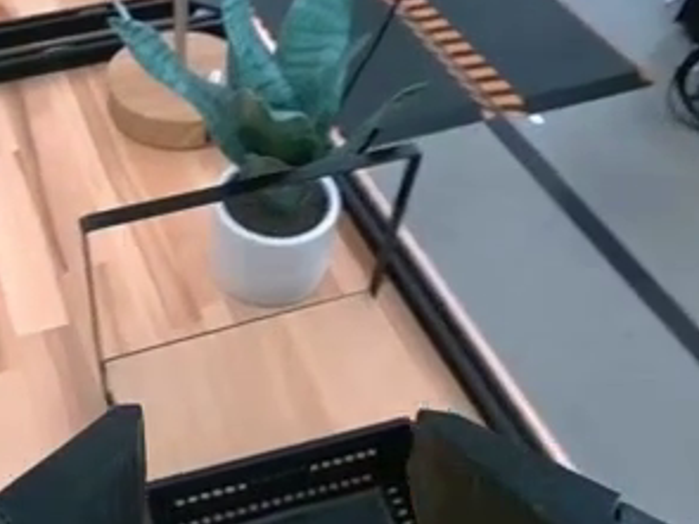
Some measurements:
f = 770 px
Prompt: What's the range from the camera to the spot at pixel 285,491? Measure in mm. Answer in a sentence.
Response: The camera is separated from the spot at pixel 285,491 by 453 mm.

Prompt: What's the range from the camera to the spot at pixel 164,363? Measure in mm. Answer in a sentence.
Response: The camera is separated from the spot at pixel 164,363 by 496 mm.

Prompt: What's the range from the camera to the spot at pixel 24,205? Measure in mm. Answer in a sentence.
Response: The camera is separated from the spot at pixel 24,205 by 636 mm.

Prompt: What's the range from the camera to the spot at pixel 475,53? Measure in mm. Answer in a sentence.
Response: The camera is separated from the spot at pixel 475,53 by 2575 mm.

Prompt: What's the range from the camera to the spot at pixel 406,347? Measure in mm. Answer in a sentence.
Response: The camera is separated from the spot at pixel 406,347 by 546 mm.

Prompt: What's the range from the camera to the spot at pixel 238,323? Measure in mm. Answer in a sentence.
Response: The camera is separated from the spot at pixel 238,323 by 531 mm.

